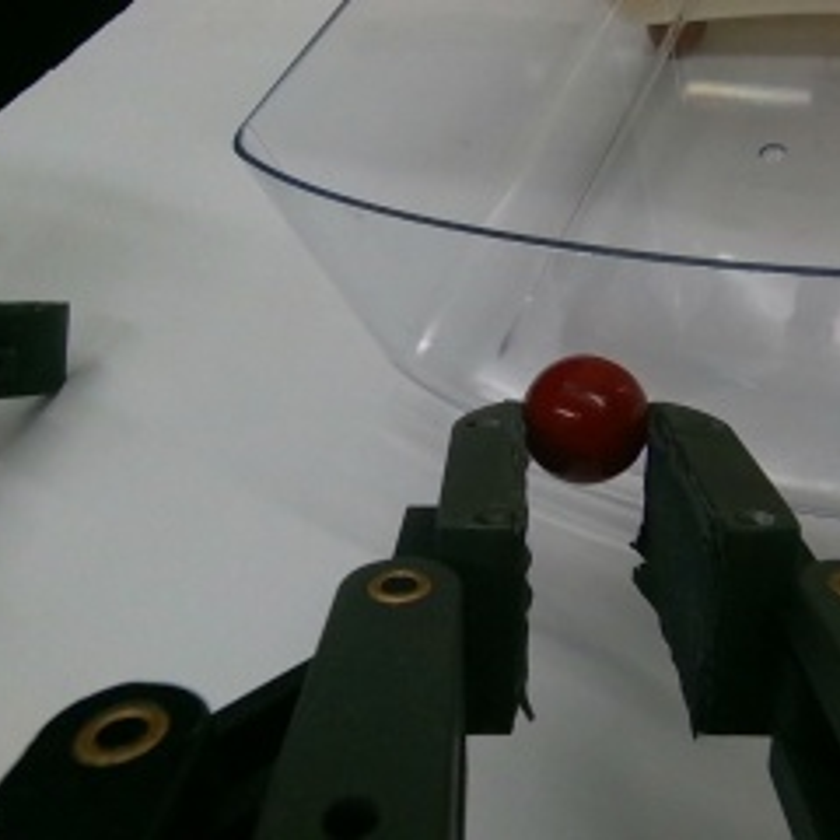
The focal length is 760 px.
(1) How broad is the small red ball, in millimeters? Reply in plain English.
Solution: In reality, the small red ball is 15 mm wide.
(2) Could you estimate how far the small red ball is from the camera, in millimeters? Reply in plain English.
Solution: The scene depth at the small red ball is 93 mm.
